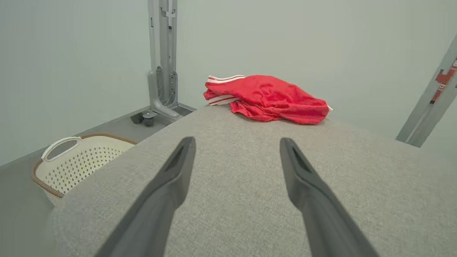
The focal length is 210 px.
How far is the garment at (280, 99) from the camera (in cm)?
46.1
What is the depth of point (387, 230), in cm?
23.6
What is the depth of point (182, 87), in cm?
105.5
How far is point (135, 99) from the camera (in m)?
0.906
